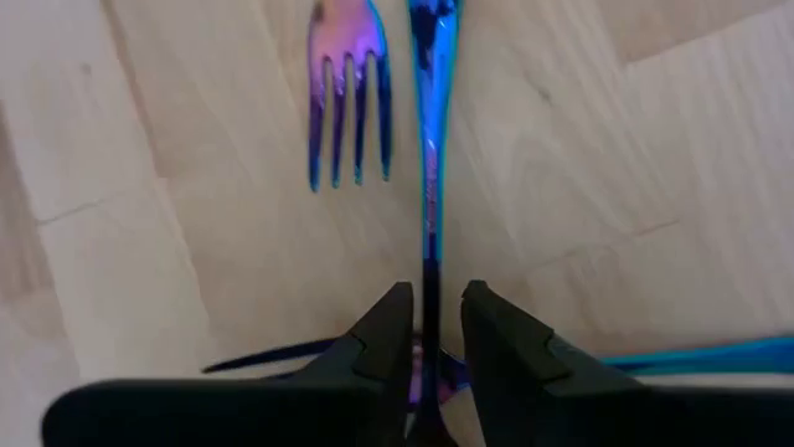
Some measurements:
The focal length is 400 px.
(1) If the robot collected items in top-down order as shown in the photo, which of the slim blue utensil handle at 433,186 or the purple fork at 346,31 would be collected later?
Options: the slim blue utensil handle | the purple fork
Solution: the slim blue utensil handle
(2) Ranked by vertical place in the image, with rank 1 nearest the top edge, which of the slim blue utensil handle at 433,186 or the purple fork at 346,31 has the higher-numbered rank?
Options: the slim blue utensil handle | the purple fork
Solution: the slim blue utensil handle
